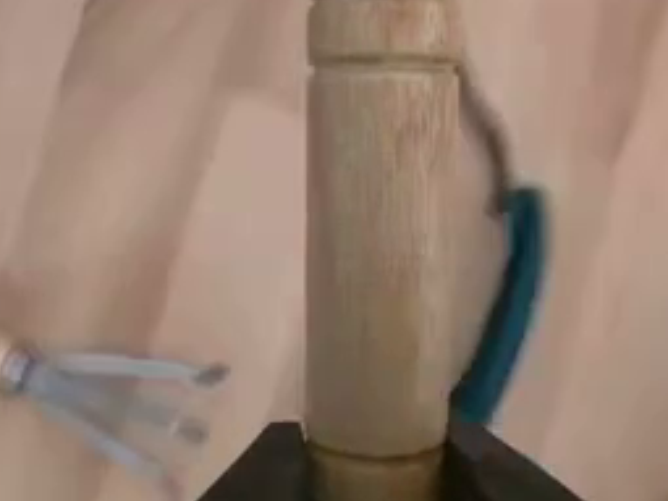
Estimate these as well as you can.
The camera is separated from point [61, 344] by 25.5 centimetres.
The camera is separated from point [176, 423] by 25.8 centimetres.
The distance from the camera to point [433, 329] is 9.4 centimetres.
The camera is separated from point [514, 423] by 28.1 centimetres.
